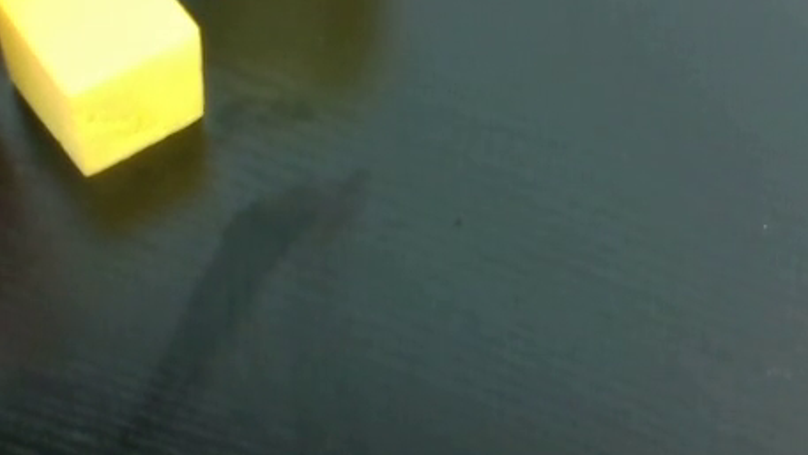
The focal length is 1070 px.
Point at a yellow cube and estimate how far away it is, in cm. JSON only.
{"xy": [99, 48], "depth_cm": 26.1}
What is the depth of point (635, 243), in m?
0.31
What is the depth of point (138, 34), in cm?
26.5
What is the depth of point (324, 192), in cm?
29.5
